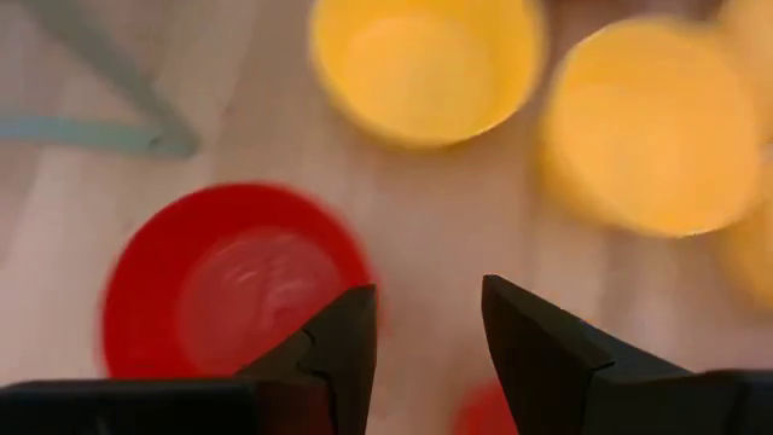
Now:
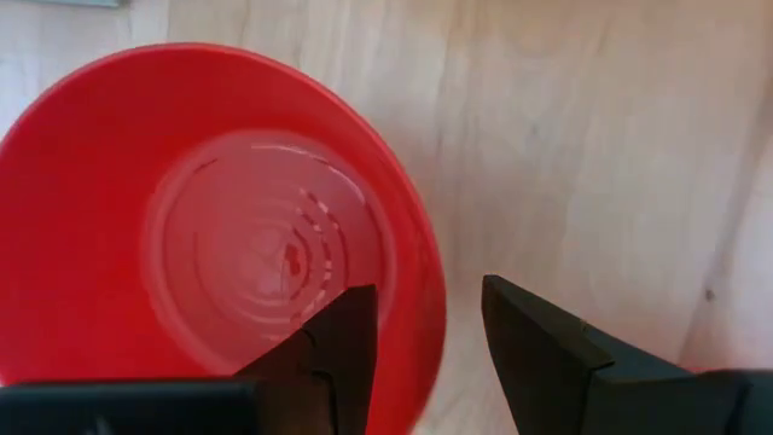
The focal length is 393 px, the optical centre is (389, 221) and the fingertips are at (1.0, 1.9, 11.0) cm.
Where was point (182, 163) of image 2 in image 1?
[217, 251]
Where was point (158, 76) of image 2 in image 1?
[227, 201]
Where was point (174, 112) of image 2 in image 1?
[225, 220]
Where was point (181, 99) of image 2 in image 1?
[232, 213]
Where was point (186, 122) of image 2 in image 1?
[229, 226]
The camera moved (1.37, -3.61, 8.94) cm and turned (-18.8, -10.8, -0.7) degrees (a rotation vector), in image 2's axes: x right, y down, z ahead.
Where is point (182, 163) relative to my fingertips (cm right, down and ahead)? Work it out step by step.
In image 1: (217, 251)
Lens distortion: small
With the camera's turn undone = (217, 251) rotated by (18.8, 10.8, 0.7) degrees = (297, 120)
Disparity in x = 297 - 182 = 115 px
Pixels from centre = 297 - 389 = -92 px
Depth = (focal length * move right - pixels from centre * move ahead) / disparity = (393 * 1.37 - (-92) * 8.94) / 115 = (538.41 - (-822.48)) / 115 = 1360.89 / 115 = 11.8 cm
Right of the camera = (x - centre x) * depth / focal length = (182 - 389) * 11.8 / 393 = -6.2 cm
Down from the camera = (y - centre y) * depth / focal length = (163 - 221) * 11.8 / 393 = -1.7 cm
From the fingertips = (right, down, depth) - fingertips = (-6.2, -1.7, 11.8) - (1.0, 1.9, 11.0) = (-7.2, -3.6, 0.8) cm
Between the fingers? no
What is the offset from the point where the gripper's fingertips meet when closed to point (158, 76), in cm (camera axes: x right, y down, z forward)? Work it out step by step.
In image 1: (227, 201)
Lens distortion: small
With the camera's turn undone = (227, 201) rotated by (18.8, 10.8, 0.7) degrees = (302, 68)
Disparity in x = 302 - 158 = 144 px
Pixels from centre = 302 - 389 = -87 px
Depth = (focal length * move right - pixels from centre * move ahead) / disparity = (393 * 1.37 - (-87) * 8.94) / 144 = (538.41 - (-777.78)) / 144 = 1316.19 / 144 = 9.1 cm
Right of the camera = (x - centre x) * depth / focal length = (158 - 389) * 9.1 / 393 = -5.3 cm
Down from the camera = (y - centre y) * depth / focal length = (76 - 221) * 9.1 / 393 = -3.4 cm
From the fingertips = (right, down, depth) - fingertips = (-5.3, -3.4, 9.1) - (1.0, 1.9, 11.0) = (-6.3, -5.3, -1.9) cm
Between the fingers? no
